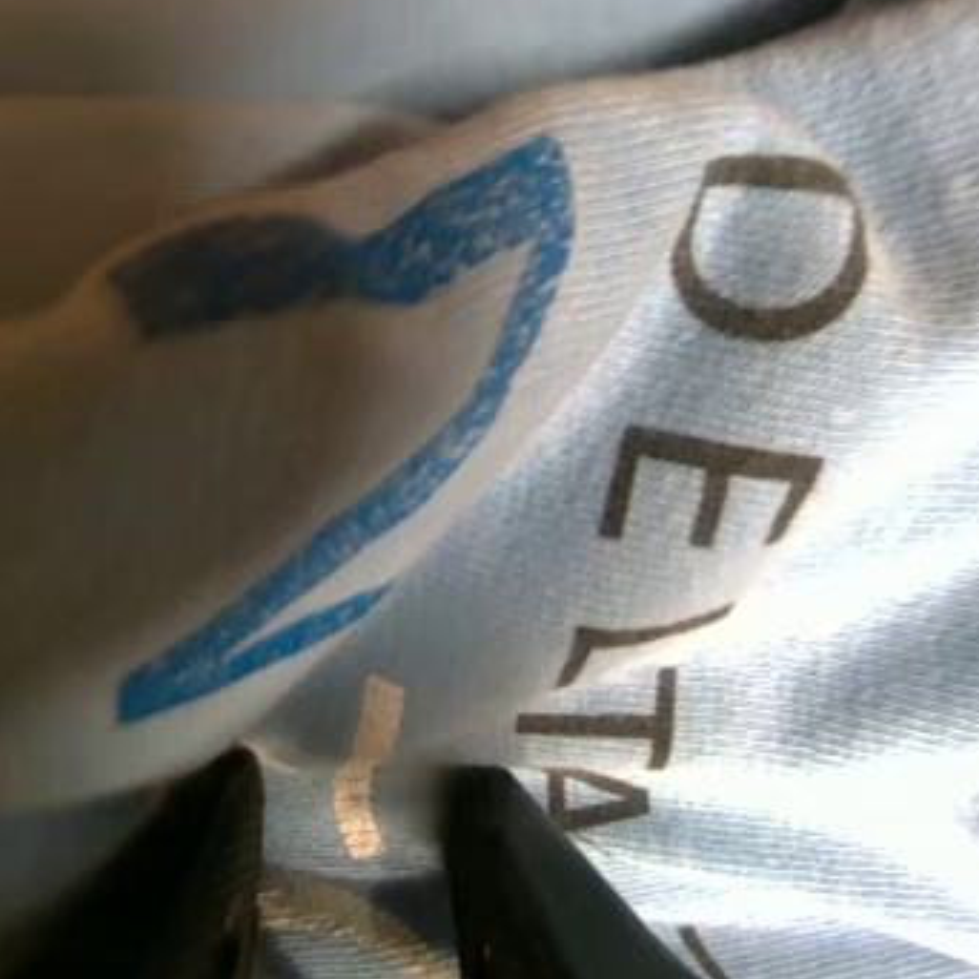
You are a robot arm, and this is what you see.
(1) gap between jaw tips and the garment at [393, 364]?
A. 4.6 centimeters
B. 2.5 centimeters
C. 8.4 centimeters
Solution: A. 4.6 centimeters
